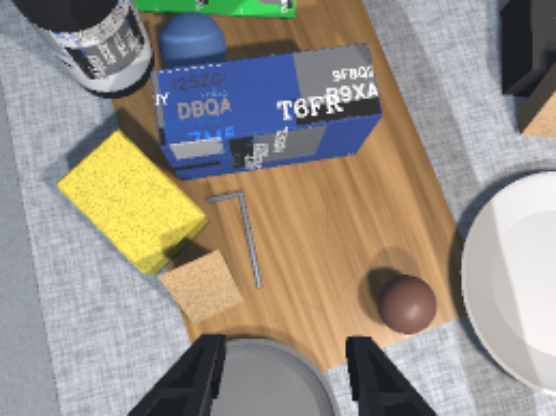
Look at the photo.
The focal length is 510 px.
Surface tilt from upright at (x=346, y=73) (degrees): 90 degrees
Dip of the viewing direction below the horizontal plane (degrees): 80 degrees
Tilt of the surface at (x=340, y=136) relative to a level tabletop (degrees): 90 degrees
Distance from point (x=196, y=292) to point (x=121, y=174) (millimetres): 99 mm
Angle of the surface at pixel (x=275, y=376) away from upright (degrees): 90 degrees
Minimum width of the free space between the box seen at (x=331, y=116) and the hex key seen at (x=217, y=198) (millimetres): 15 mm
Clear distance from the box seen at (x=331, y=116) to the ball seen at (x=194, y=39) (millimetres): 22 mm
